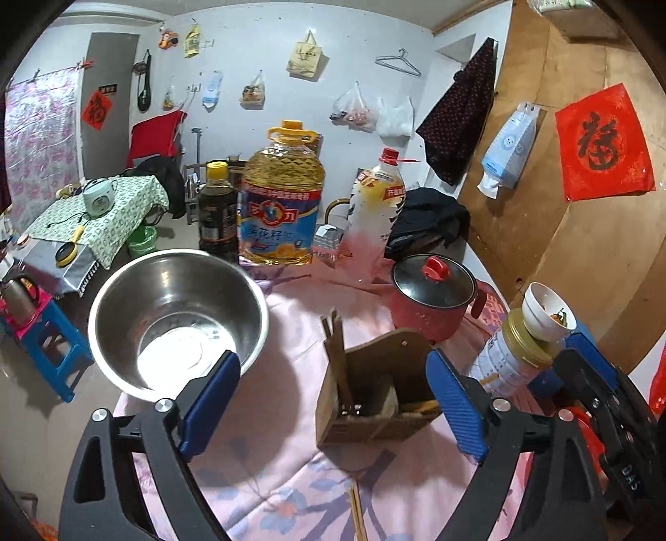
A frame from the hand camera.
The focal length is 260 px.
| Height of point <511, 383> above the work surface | 8.8 cm |
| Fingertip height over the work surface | 27.0 cm |
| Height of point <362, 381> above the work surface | 11.6 cm |
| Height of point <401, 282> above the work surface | 11.3 cm |
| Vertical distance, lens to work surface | 37.9 cm |
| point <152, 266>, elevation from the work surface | 11.2 cm |
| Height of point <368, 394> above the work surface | 9.0 cm |
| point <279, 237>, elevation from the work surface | 10.7 cm |
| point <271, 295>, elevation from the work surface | 0.0 cm |
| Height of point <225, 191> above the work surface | 21.9 cm |
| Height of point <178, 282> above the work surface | 7.3 cm |
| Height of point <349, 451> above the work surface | 0.0 cm |
